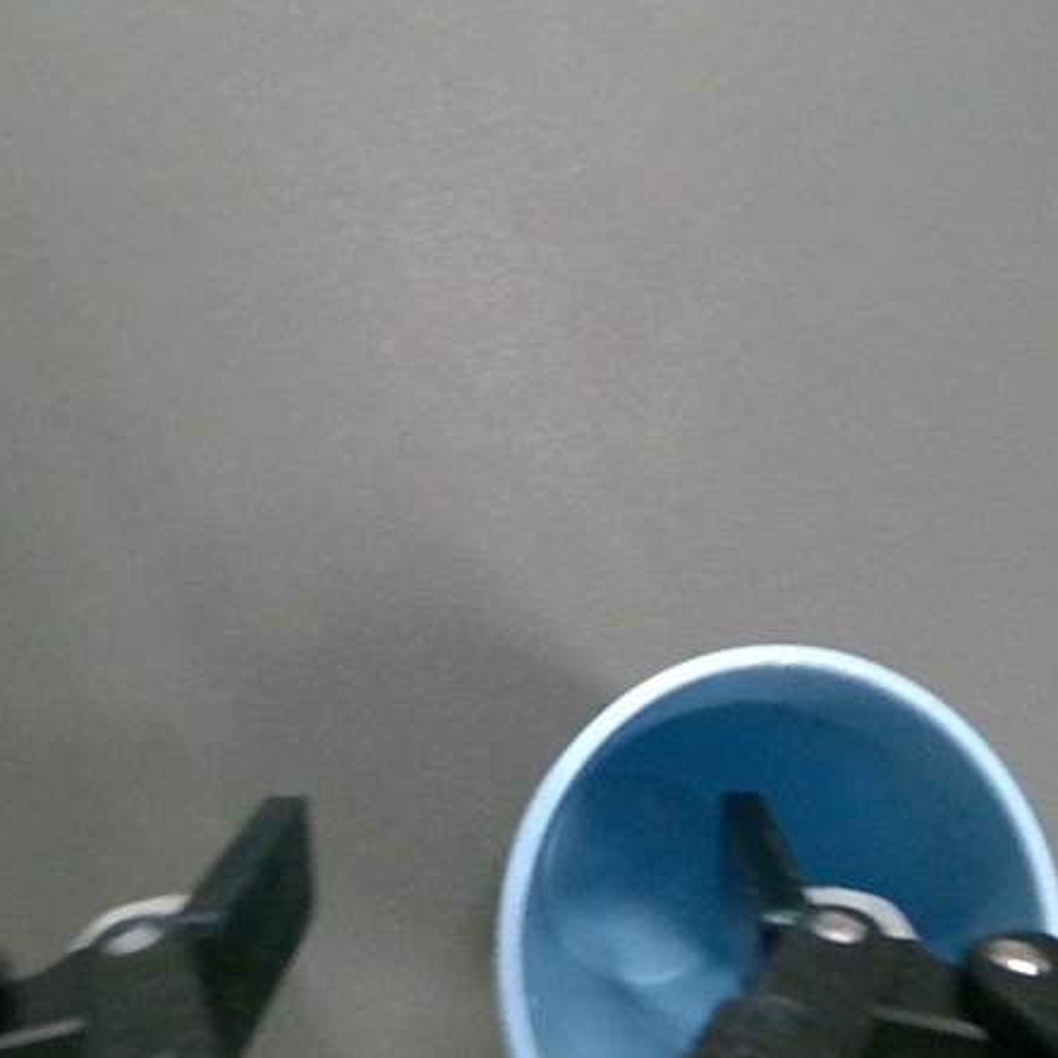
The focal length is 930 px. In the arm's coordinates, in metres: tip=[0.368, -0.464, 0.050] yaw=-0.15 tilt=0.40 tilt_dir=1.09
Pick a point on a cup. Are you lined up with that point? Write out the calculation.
Cup: pixel (628, 898)
Where the gripper would land: (516, 873)
Gap right in the picture ~ 0.030 m
Gap up in the picture ~ -0.011 m
Picture right, in the arm's axes = (cos(yaw), sin(yaw)) = (cos(-0.15), sin(-0.15)) = (0.989, -0.149)
Picture up, in the arm's axes = (-sin(yaw), cos(yaw)) = (0.149, 0.989)
Move = gap right * picture right + gap up * picture up = 0.030 * (0.989, -0.149) + (-0.011) * (0.149, 0.989) = (0.028, -0.015) m
New position = tip + move = (0.368, -0.464) + (0.028, -0.015) = (0.396, -0.479) m
Distance to move = sqrt(0.028**2 + (-0.015)**2) = 0.032 m
Lined up (within 0.02 m)? 0.032 >= 0.02, so no
